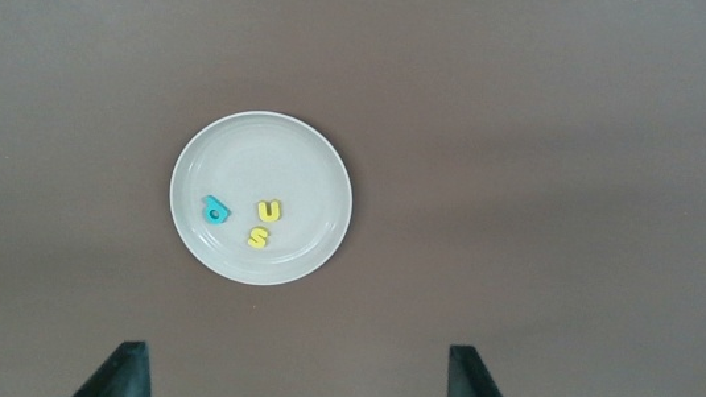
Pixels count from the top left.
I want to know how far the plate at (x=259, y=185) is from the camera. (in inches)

22.6

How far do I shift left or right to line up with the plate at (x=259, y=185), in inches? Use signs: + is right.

-2.8

